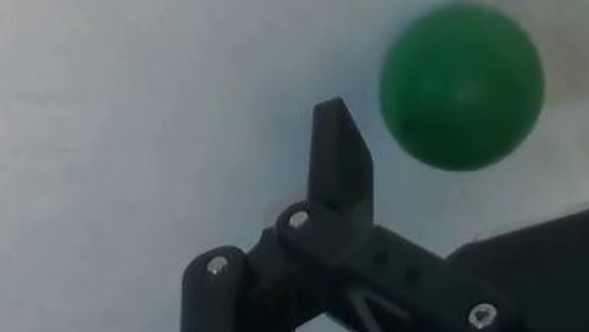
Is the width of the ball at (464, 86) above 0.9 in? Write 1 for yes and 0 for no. 1
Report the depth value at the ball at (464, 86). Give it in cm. approx. 26.0 cm
